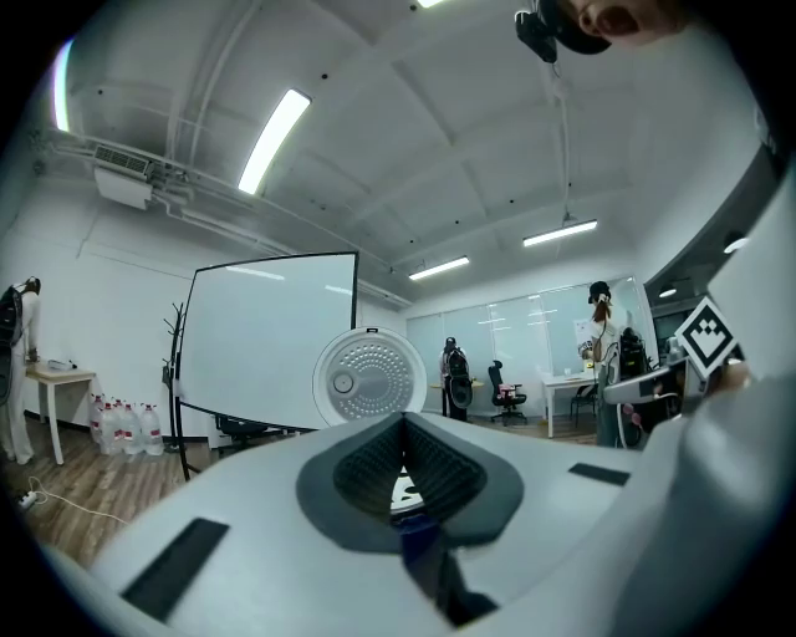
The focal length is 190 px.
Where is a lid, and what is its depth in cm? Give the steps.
Pixel: (370, 381)
Edges: (312, 382), (422, 364)
Size in pixels = sqrt((422 - 312)^2 + (382 - 364)^2) = 111 px
Actual size: about 26.1 cm
Depth = focal length * actual size / size in pixels = 190 * 26.1 / 111 = 44.7 cm
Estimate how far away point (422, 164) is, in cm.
219.8
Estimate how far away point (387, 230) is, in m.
3.575
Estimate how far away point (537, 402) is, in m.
2.792
